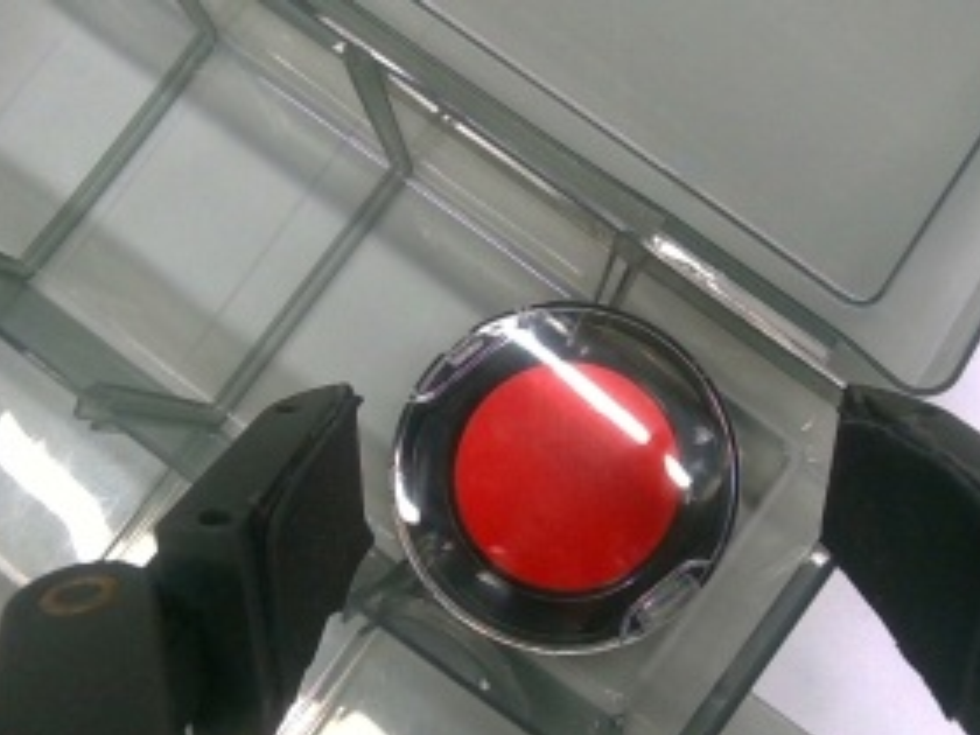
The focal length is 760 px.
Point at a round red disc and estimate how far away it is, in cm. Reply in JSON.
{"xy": [568, 477], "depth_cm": 13.2}
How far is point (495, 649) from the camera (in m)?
0.142
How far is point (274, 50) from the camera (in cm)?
15.0
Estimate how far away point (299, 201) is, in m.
0.149
